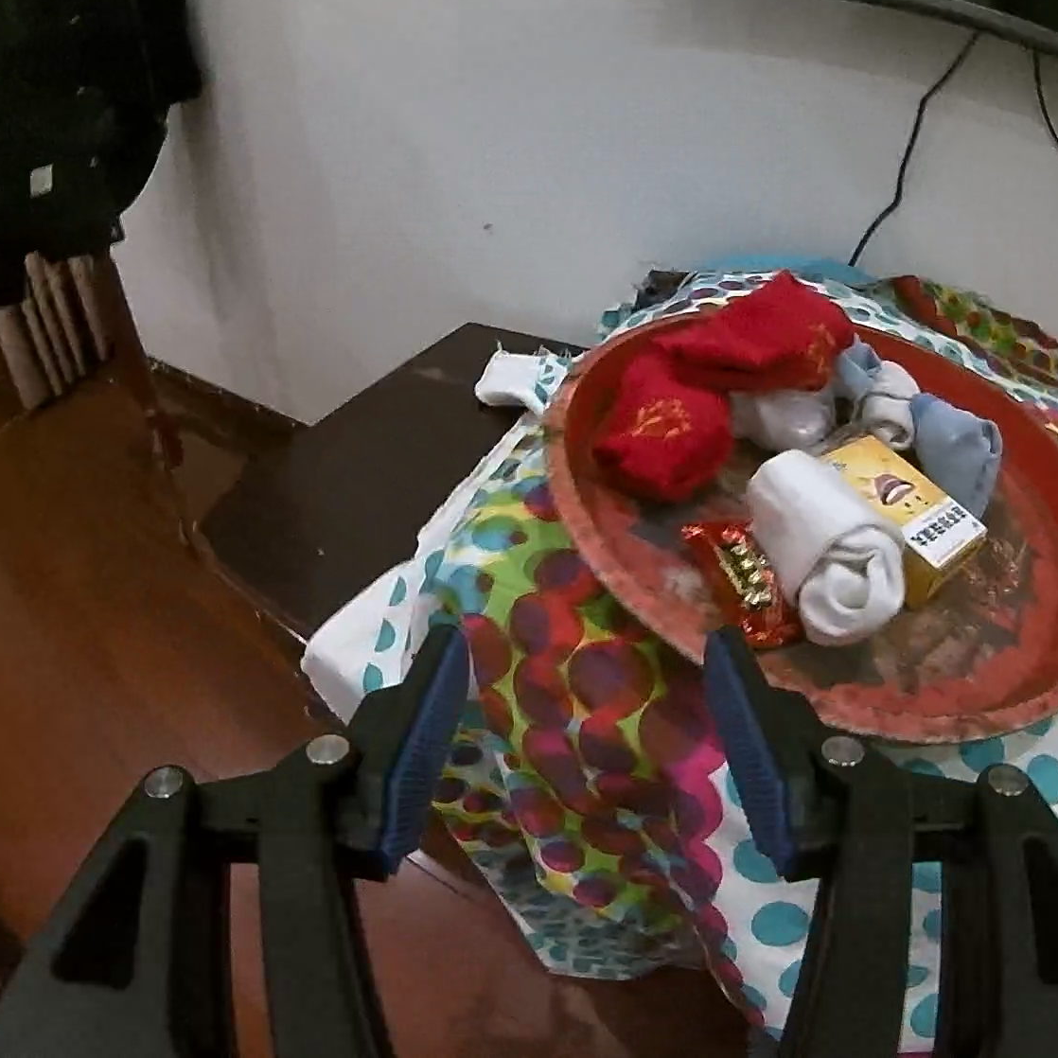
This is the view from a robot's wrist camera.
**Splitting the image down the middle, would the left piece hold less or more of the red sock seen at <775, 338> than the right piece?**
Less

**If the robot must leave behind whichever item appears nearer the bottom of the photo, which of the red candy wrapper seen at <738, 573> or the red sock seen at <775, 338> does it take?**
The red sock

**Does moving the yellow box seen at <943, 535> to the image centre require increasing its x-coordinate?**
No

